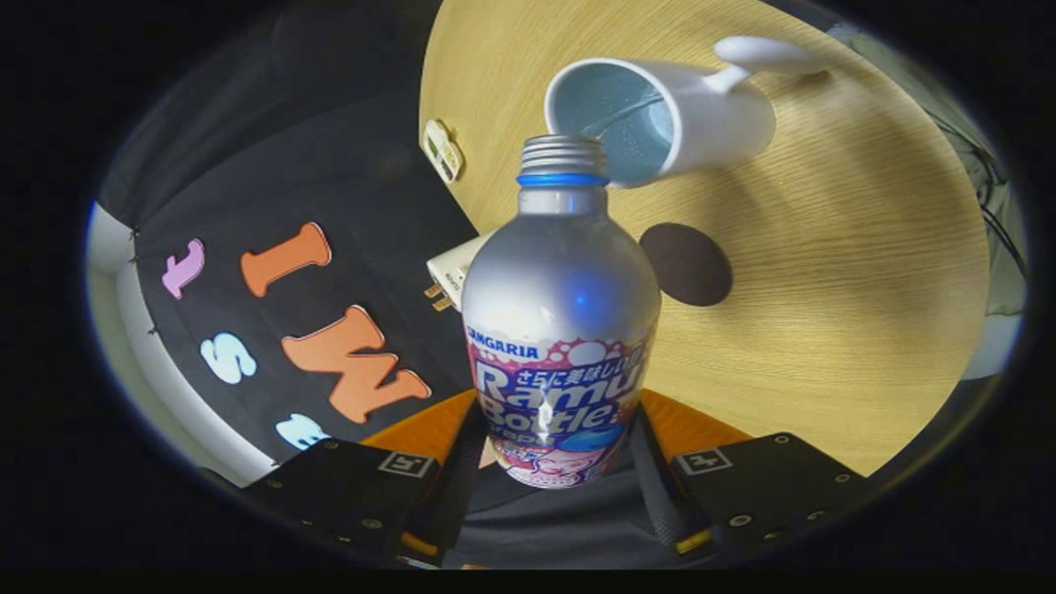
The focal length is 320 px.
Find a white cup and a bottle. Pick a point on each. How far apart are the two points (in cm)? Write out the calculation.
White cup: pixel (716, 97), depth ~ 8.9 cm
Bottle: pixel (561, 290), depth ~ 8.2 cm
Offset across the image ~ 10.1 cm
Depth offset = 8.9 - 8.2 = 0.7 cm
Total distance = sqrt(offset across the image**2 + depth offset**2) = sqrt(10.1**2 + 0.7**2) = 10.1 cm
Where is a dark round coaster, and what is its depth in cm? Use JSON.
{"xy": [684, 253], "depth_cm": 21.8}
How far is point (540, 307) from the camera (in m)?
0.082
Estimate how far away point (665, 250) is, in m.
0.231
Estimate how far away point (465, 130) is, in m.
0.353
